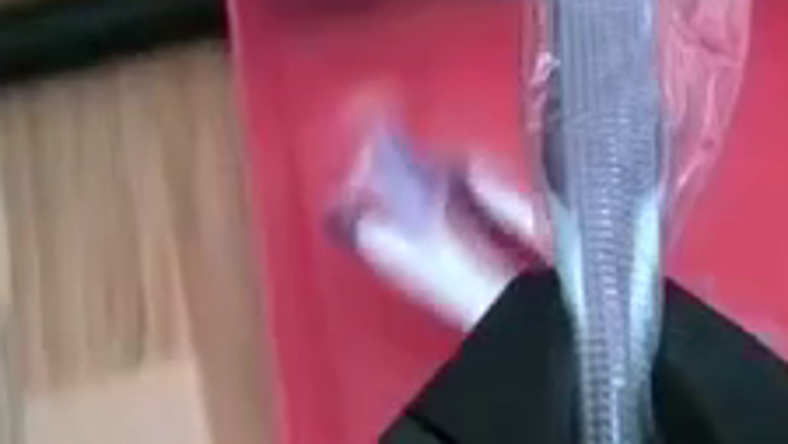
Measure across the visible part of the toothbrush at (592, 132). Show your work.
True size ≈ 1.2 cm
Opposite edges: (541, 134), (663, 131)
Size in the image = √((663 − 541)² + (134 − 131)²) = 122 px
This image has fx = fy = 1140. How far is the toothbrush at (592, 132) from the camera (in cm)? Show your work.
Depth = focal length × true size ÷ size in the image = 1140 × 1.2 ÷ 122 = 11.2 cm
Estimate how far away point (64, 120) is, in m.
0.335
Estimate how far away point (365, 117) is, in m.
0.332
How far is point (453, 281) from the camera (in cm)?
27.6
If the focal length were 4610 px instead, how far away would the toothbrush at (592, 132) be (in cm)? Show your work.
Depth = focal length × true size ÷ size in the image = 4610 × 1.2 ÷ 122 = 45.3 cm
